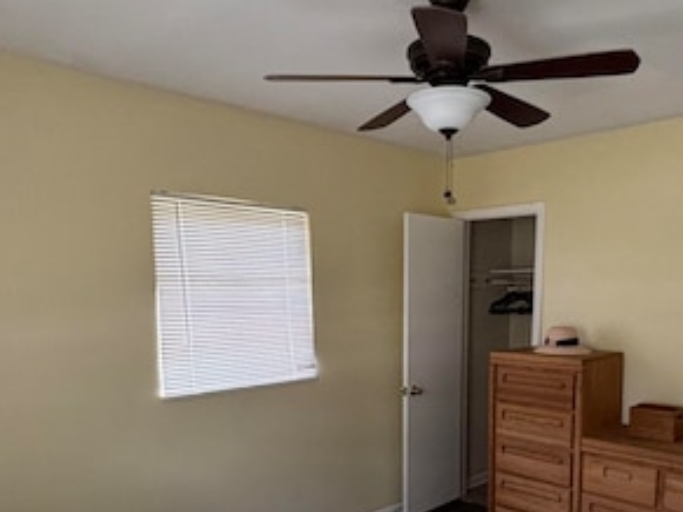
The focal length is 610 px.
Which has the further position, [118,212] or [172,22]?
[118,212]

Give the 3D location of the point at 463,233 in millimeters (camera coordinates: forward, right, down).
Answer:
(4258, 871, -123)

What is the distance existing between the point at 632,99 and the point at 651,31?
79 cm

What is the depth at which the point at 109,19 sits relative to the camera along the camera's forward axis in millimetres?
2397

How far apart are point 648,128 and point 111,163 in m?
2.73

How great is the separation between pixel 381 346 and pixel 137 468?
64.7 inches

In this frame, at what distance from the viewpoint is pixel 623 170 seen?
3.44 m

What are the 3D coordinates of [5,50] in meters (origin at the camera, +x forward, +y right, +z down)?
(2.70, -1.26, -0.74)

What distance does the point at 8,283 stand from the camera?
102 inches

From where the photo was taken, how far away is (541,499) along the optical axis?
3.13 metres

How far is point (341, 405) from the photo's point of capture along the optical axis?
3.66 m

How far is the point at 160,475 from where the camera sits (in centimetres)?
292

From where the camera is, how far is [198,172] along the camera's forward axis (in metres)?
3.18

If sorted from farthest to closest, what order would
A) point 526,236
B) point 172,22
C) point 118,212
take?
point 526,236 → point 118,212 → point 172,22

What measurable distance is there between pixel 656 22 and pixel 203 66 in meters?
1.76

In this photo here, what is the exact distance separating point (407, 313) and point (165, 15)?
7.07 ft

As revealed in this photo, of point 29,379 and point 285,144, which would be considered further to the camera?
point 285,144

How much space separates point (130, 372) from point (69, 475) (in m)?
0.51

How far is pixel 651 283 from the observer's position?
327 centimetres

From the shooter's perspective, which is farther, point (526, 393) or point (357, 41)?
point (526, 393)

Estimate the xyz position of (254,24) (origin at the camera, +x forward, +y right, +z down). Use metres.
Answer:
(2.37, -0.28, -0.77)

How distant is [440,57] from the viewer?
1792 millimetres

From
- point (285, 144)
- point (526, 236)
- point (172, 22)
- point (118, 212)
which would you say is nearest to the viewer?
point (172, 22)
